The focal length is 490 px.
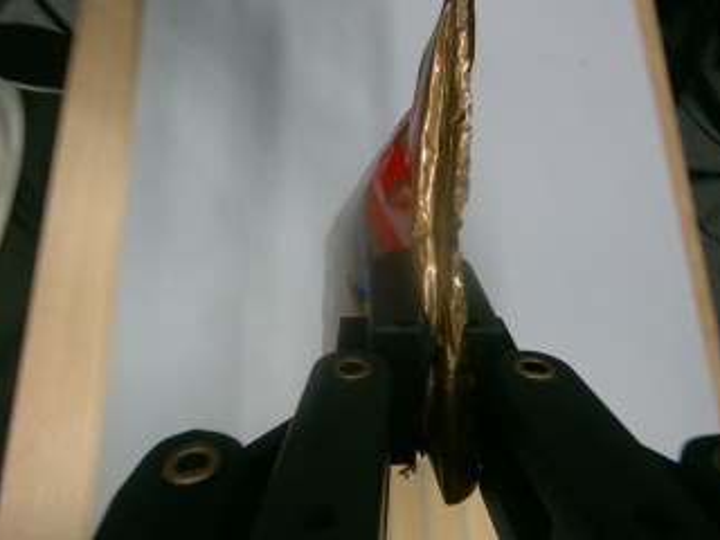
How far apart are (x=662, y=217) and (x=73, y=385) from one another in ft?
1.70

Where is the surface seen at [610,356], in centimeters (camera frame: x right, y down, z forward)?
(21.4, 7.4, 41.3)

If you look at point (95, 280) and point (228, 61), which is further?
point (228, 61)

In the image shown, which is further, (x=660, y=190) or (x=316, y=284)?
(x=660, y=190)

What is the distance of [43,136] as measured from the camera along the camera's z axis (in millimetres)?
395

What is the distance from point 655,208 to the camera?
467 millimetres

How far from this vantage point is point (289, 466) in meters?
0.06

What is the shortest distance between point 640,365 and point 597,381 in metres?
0.05

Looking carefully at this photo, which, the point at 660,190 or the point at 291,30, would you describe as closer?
the point at 291,30

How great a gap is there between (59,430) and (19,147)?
0.22 metres

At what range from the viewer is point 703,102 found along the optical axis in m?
1.41

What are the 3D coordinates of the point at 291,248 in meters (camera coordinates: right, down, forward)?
(-0.052, -0.016, 0.370)

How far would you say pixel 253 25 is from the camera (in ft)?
1.34

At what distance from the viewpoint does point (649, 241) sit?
455 millimetres

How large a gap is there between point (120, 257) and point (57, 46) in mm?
256

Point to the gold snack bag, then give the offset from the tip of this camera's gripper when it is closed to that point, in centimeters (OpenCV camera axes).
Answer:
(442, 203), offset (0.4, -1.8, -2.7)

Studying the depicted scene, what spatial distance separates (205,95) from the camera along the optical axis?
384 millimetres

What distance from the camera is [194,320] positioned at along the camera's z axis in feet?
1.12
